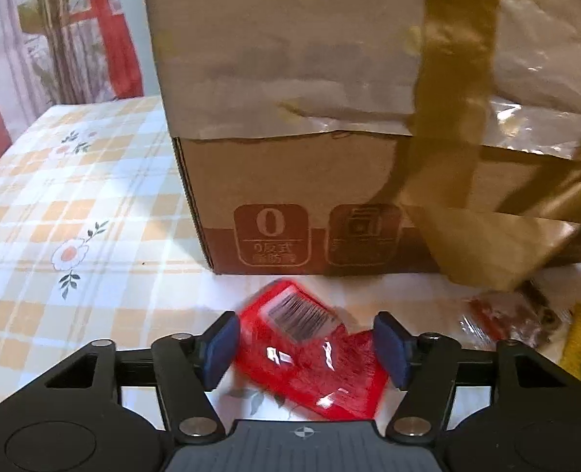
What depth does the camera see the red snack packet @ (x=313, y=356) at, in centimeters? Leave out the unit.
16
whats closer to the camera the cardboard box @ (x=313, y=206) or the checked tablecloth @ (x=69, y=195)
cardboard box
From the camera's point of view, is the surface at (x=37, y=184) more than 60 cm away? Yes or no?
no
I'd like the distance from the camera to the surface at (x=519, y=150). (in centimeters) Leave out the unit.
13
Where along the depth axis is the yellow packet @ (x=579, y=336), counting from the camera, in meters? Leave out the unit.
0.15
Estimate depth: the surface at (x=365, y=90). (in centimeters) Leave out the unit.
12
